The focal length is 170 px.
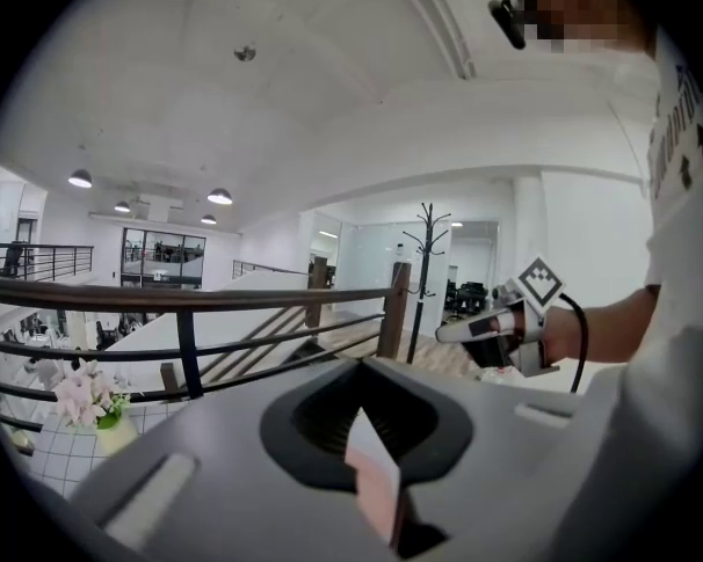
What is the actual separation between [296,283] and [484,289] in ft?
17.143

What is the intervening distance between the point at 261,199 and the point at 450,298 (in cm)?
602.3

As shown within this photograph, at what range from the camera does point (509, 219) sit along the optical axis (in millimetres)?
2260

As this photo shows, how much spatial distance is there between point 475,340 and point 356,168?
234.4cm

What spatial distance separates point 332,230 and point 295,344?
295.7 centimetres

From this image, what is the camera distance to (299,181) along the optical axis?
9.326 feet

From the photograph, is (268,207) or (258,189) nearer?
(268,207)

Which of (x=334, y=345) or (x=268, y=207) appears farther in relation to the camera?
(x=268, y=207)

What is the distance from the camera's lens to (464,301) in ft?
14.930

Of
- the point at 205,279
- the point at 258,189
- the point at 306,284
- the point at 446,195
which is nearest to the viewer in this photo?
the point at 306,284

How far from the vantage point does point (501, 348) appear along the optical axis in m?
0.206

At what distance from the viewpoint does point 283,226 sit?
382.1cm

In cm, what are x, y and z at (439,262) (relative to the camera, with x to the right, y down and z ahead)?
(171.3, -35.7, 317.7)

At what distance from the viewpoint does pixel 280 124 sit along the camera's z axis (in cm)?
229.0

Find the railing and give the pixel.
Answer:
(180,296)

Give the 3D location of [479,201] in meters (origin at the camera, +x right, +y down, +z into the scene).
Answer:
(2.349, -1.454, 2.572)

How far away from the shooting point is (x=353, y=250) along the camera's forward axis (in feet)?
14.950

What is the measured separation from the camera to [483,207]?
2.544 metres
